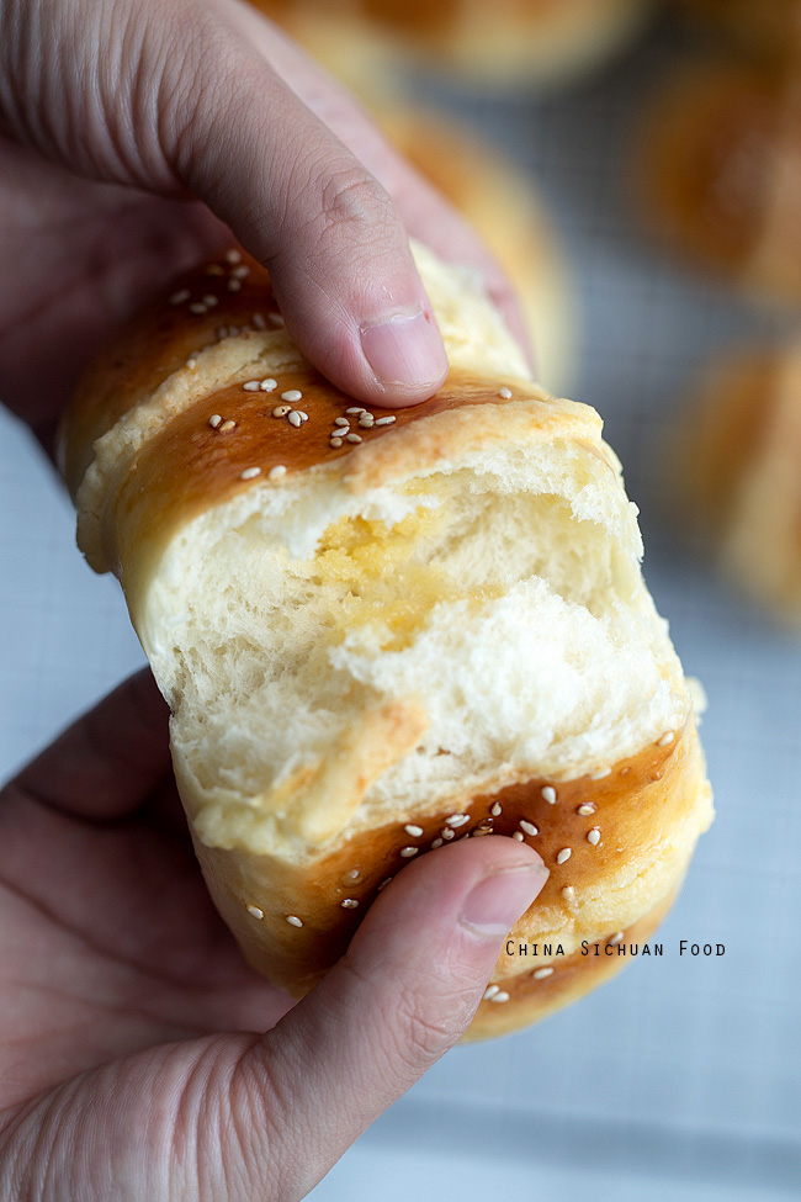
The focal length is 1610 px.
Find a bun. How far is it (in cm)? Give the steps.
Pixel: (390, 629)
Edges: (155, 308), (618, 962)
Size in the image = √((618 − 155)² + (962 − 308)²) = 801 px
Physical size ≈ 10.5 cm
Depth = focal length × physical size ÷ size in the image = 1610 × 10.5 ÷ 801 = 21.1 cm
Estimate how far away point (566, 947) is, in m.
0.23
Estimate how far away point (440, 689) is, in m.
0.20
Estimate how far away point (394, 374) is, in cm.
21.4
